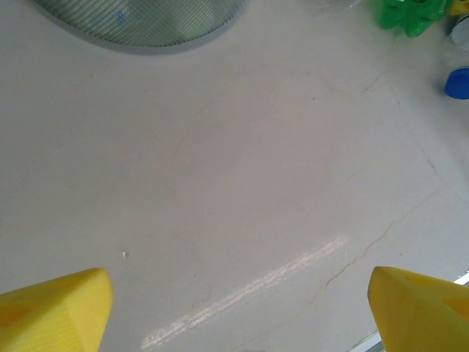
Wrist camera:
would moving the green bottle at pixel (410, 15) left put more distance between it and the gripper? Yes or no? no
Must the bin at pixel (146, 22) go left or right to be in the horizontal centre of the picture? right
